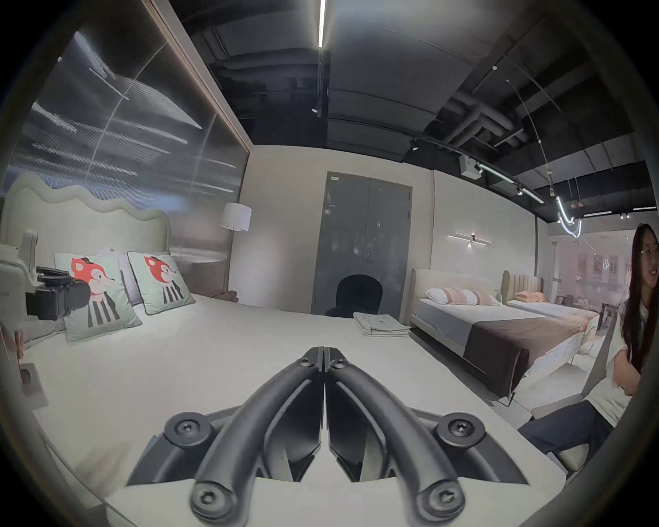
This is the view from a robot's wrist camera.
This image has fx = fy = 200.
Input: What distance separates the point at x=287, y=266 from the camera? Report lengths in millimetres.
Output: 2899
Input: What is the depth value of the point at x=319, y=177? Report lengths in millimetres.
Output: 2903
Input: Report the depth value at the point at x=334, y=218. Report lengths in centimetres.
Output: 293.4
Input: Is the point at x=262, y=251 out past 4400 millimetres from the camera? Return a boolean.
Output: false
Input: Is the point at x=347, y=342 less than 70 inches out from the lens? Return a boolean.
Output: true
